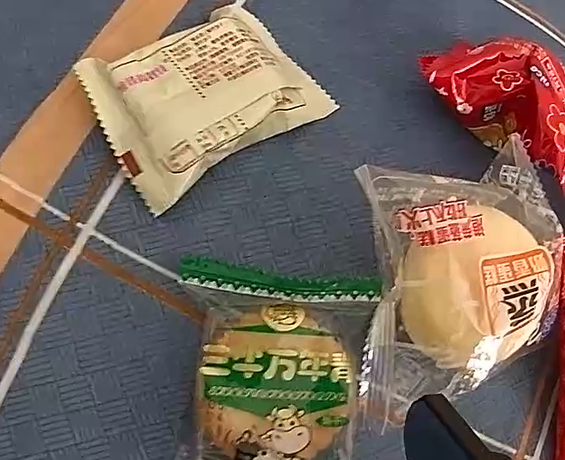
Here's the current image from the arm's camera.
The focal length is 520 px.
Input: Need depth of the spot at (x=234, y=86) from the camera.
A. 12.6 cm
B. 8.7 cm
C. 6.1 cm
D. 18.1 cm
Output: D. 18.1 cm
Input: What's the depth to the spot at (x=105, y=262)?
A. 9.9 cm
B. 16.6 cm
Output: B. 16.6 cm
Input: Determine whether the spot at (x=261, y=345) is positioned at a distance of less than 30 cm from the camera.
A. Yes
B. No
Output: A. Yes
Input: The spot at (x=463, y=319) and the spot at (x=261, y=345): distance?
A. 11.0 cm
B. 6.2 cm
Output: B. 6.2 cm
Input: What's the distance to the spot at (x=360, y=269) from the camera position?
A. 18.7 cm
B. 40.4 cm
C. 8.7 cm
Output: A. 18.7 cm
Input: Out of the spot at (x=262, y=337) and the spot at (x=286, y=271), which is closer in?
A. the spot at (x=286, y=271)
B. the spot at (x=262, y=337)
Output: B. the spot at (x=262, y=337)
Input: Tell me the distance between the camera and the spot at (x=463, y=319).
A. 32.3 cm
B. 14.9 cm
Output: B. 14.9 cm
